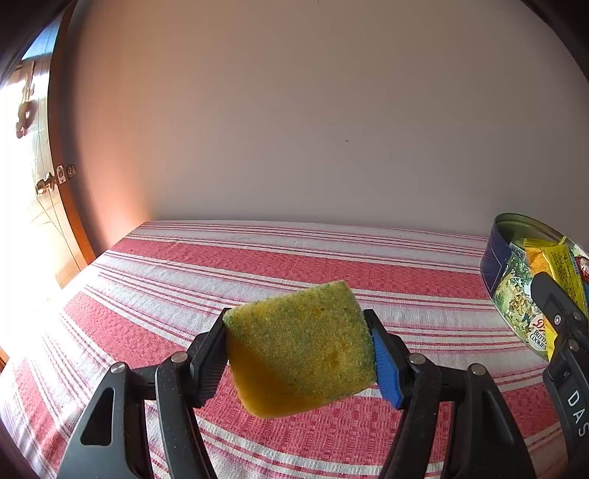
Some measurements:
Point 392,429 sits 102 millimetres from the camera.
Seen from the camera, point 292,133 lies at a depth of 295 millimetres.
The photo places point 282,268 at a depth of 262 millimetres.
